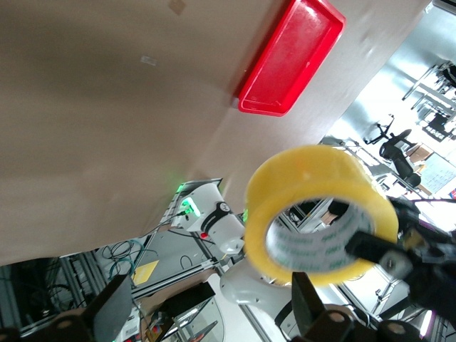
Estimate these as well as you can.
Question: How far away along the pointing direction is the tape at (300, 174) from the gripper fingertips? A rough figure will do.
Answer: 16 centimeters

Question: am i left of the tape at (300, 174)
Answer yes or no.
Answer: Yes

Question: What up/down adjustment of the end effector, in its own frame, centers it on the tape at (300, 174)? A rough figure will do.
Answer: Up by 5 centimeters

